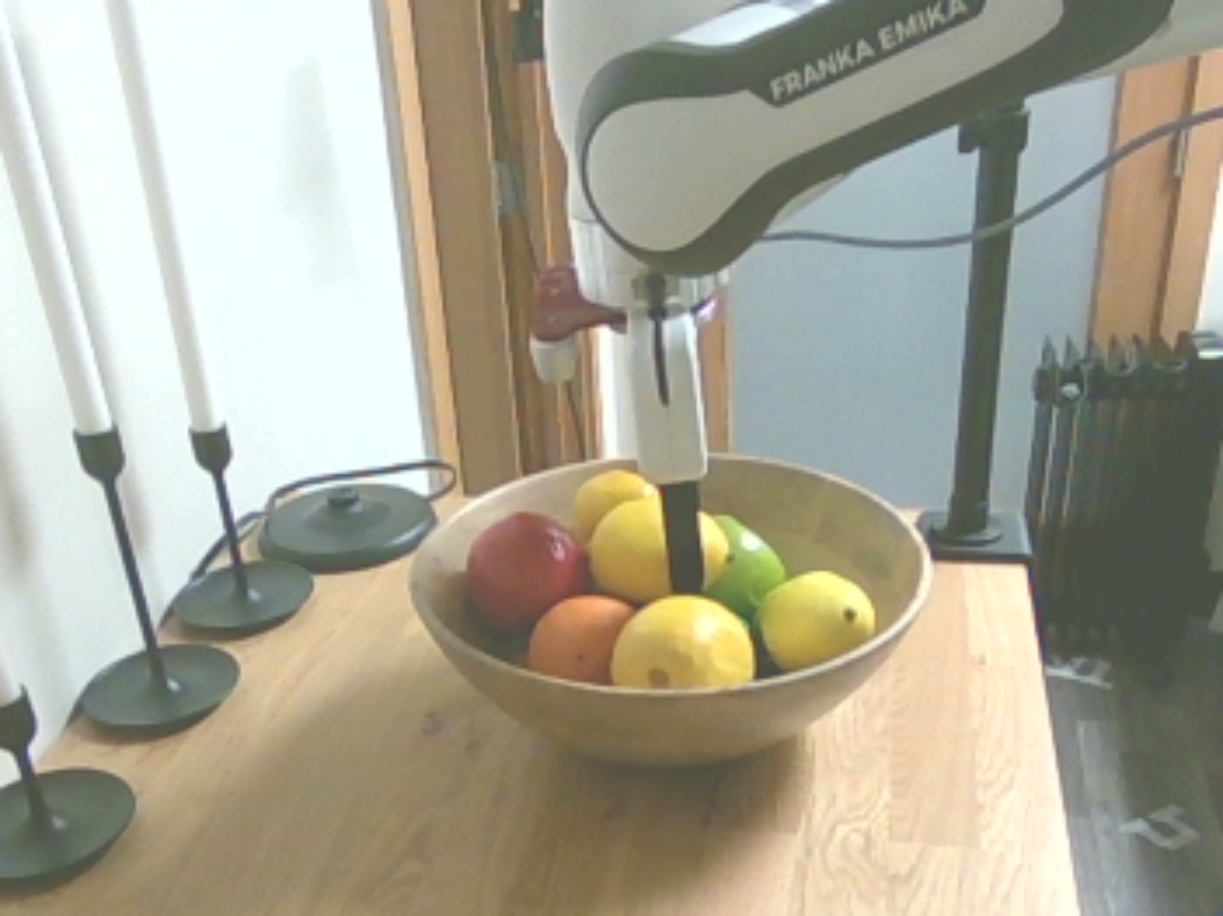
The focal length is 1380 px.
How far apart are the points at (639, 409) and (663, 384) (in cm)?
2.1
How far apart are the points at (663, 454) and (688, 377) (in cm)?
4.2
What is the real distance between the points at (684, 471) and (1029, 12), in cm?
28.8
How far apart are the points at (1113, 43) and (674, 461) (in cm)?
29.4
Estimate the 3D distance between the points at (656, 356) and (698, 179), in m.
0.124
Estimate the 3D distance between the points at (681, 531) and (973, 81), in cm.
33.1
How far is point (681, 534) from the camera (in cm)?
79.6
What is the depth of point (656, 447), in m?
0.715
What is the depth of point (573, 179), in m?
0.722
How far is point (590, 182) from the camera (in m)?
0.603
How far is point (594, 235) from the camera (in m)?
0.722
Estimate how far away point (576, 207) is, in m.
0.725
